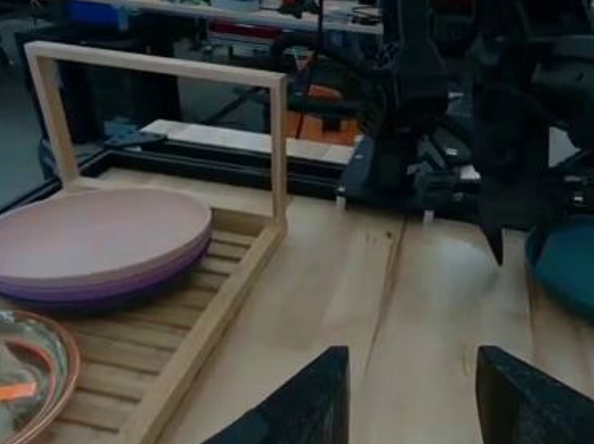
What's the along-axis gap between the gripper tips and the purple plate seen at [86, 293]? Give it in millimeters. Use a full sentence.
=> The approach-axis offset between the TCP and the purple plate seen at [86, 293] is 270 mm.
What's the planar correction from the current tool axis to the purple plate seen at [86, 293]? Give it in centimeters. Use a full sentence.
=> To center the purple plate seen at [86, 293] on the tool axis, the gripper moves 23.1 cm to the left and 8.4 cm down.
